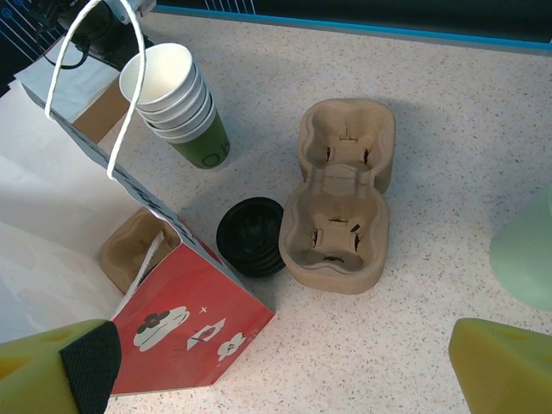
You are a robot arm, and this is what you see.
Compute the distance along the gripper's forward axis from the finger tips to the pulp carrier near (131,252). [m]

0.302 m

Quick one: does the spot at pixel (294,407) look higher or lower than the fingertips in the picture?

lower

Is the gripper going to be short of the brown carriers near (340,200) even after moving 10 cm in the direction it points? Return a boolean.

true

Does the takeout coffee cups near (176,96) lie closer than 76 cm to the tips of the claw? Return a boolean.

true

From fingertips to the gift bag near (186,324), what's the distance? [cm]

16.8 cm

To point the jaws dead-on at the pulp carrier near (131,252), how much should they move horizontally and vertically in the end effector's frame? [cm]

left: 19.4 cm / down: 17.2 cm

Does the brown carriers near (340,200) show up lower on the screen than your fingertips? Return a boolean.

false

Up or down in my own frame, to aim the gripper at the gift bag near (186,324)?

down

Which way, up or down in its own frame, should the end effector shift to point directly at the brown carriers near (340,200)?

down

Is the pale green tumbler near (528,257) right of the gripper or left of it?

right

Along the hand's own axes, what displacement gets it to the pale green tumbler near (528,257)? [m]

right: 0.226 m / down: 0.100 m / forward: 0.186 m

